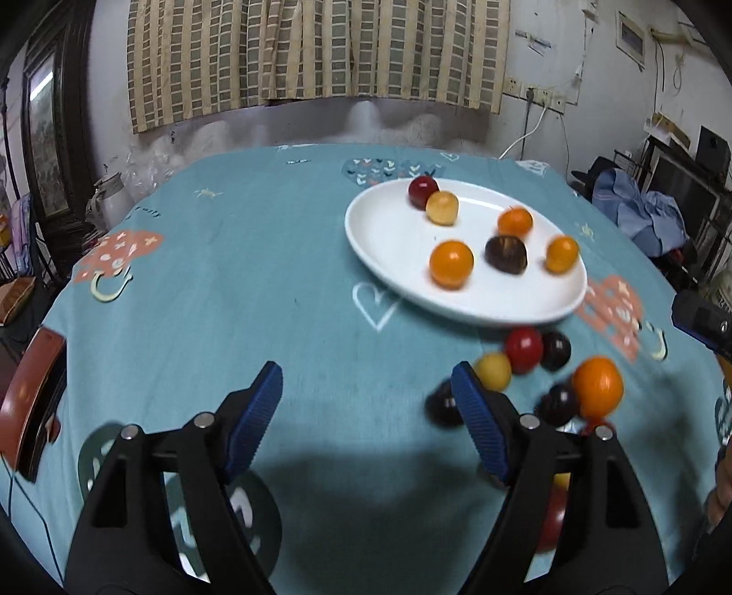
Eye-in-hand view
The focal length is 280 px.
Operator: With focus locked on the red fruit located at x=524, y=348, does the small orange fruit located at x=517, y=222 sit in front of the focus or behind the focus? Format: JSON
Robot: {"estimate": "behind the focus"}
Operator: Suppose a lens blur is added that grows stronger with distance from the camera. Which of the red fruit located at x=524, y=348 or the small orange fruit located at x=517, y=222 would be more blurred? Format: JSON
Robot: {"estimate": "the small orange fruit"}
